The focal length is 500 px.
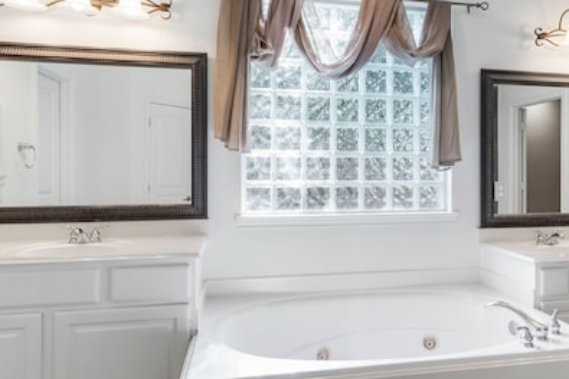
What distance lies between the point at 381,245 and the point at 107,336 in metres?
1.51

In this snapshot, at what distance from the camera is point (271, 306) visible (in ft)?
8.61

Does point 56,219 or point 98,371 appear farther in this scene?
point 56,219

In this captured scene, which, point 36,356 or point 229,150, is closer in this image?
point 36,356

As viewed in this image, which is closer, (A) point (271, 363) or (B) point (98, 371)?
(A) point (271, 363)

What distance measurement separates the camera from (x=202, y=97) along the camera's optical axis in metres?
2.70

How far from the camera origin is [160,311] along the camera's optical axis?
7.34 feet

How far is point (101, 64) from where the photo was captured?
8.69ft

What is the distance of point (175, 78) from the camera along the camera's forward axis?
2705 mm

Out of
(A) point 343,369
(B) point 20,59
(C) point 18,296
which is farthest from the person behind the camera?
(B) point 20,59

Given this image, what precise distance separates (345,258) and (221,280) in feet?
2.31

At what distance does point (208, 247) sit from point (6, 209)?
1000mm

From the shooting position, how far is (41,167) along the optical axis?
2.64 metres

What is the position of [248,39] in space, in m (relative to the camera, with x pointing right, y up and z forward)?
(-0.18, 0.79, 2.63)

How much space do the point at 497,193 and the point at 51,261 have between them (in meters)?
2.41

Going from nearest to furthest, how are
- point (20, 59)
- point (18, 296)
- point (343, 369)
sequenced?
point (343, 369), point (18, 296), point (20, 59)

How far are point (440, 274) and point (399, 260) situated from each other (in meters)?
0.27

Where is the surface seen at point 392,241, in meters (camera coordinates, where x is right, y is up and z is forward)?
(0.64, -0.30, 2.89)

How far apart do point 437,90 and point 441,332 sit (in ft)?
4.48

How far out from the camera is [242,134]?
8.59ft

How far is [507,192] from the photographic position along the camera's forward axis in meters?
2.95

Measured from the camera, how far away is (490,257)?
2863 millimetres

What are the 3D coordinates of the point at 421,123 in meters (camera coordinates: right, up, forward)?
(0.84, 0.41, 2.97)
